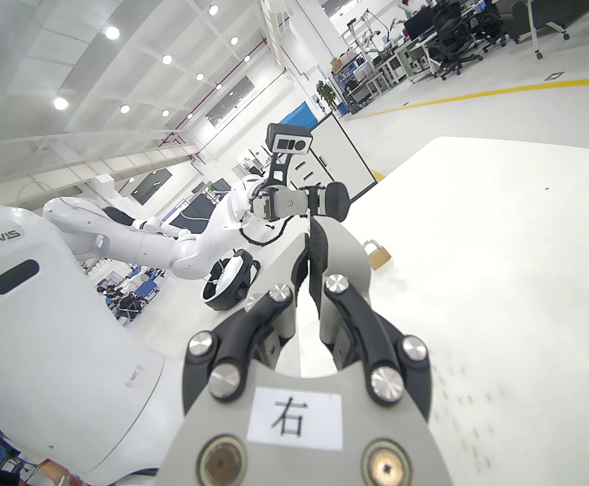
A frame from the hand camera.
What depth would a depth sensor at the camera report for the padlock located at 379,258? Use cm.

43 centimetres

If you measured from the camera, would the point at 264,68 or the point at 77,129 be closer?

The point at 77,129

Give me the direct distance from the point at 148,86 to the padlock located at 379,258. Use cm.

581 centimetres

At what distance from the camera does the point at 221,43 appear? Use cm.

483 centimetres

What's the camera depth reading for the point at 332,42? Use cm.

494 centimetres

